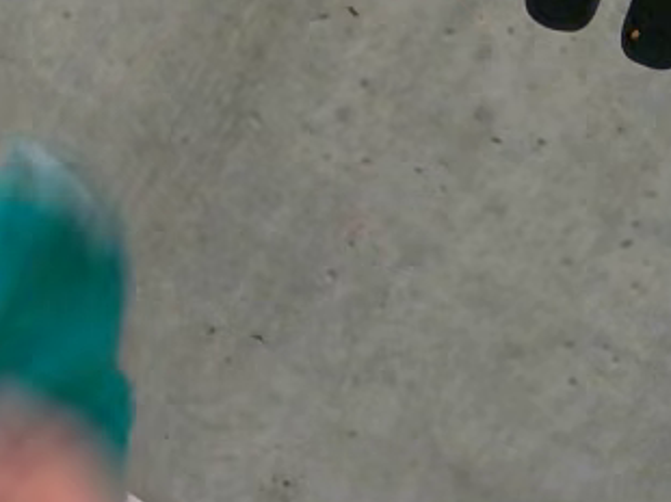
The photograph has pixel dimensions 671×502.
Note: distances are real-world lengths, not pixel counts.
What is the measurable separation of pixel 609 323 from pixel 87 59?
0.460 m

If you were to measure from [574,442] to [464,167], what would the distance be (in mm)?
220

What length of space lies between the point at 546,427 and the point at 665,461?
8.7cm

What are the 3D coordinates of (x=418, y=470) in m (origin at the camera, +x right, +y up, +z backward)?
(0.064, -0.169, -0.656)

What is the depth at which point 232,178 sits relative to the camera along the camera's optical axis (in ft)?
2.219

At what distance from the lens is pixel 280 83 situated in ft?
2.192

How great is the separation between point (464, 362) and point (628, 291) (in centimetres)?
13.0

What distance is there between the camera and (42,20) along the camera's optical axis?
701 mm

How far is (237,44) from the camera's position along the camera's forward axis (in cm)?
67.3

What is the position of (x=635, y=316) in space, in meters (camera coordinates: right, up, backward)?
(0.218, -0.048, -0.629)

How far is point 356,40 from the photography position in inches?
25.89

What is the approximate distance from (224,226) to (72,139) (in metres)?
0.149

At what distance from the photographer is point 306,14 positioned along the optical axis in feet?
2.178

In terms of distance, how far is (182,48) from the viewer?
2.234 feet

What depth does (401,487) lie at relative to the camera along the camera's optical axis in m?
0.659

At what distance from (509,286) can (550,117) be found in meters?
0.128

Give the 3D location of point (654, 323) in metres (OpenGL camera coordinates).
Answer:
(0.231, -0.053, -0.626)

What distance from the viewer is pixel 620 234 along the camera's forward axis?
62.9cm
